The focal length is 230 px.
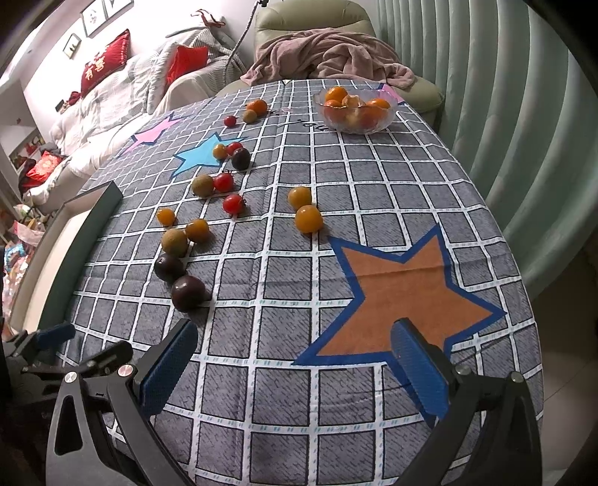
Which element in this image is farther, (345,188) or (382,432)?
(345,188)

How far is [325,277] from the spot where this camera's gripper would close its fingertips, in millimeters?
49

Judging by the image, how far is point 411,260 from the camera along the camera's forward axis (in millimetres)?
165

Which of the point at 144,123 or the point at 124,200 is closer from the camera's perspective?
the point at 124,200

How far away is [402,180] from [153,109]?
1360 millimetres

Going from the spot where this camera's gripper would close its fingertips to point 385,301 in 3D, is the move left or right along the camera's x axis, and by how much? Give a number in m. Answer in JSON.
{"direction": "right", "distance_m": 0.063}

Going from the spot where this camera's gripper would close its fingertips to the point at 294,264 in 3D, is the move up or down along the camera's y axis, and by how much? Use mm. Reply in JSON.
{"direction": "up", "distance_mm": 30}

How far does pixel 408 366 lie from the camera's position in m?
0.083

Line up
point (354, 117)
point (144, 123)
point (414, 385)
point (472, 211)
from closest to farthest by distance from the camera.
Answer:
point (414, 385) → point (472, 211) → point (354, 117) → point (144, 123)

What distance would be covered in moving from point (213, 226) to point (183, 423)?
6.90 inches

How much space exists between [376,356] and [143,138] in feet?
2.196

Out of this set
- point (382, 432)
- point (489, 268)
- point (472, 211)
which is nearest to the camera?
point (382, 432)

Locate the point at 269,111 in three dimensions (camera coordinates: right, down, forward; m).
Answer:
(-0.046, -0.279, 0.380)

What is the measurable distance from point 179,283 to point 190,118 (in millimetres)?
498

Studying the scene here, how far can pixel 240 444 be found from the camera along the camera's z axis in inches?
4.07

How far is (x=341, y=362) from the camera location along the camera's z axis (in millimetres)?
130

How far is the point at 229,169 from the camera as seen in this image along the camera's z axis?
0.885ft

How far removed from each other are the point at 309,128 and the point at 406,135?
14.8 centimetres

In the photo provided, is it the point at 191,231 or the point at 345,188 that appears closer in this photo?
the point at 191,231

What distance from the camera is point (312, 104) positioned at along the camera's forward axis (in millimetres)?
380

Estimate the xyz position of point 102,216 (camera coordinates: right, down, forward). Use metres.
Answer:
(-0.283, -0.058, 0.251)

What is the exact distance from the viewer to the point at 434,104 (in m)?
0.639

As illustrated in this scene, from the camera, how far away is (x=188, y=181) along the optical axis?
0.891 ft

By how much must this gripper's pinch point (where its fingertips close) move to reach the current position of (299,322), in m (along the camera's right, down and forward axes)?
(0.003, 0.008, 0.021)

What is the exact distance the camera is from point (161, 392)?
6.6 cm

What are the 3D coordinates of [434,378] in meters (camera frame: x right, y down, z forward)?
(0.050, 0.044, 0.062)

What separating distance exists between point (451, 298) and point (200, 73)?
121.4 cm
